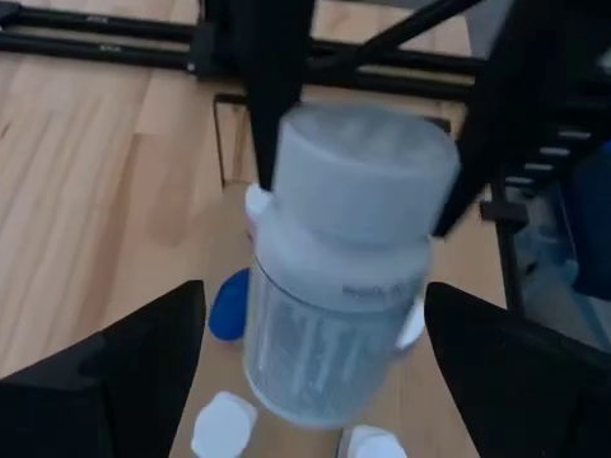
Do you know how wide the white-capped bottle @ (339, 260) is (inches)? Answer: 1.9
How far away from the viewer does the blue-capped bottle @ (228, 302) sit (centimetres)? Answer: 32.3
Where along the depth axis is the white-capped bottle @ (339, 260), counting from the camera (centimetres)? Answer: 9.8
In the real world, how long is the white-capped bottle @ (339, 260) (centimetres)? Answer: 10.4
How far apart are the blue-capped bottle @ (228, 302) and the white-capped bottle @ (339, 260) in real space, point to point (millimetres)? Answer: 237
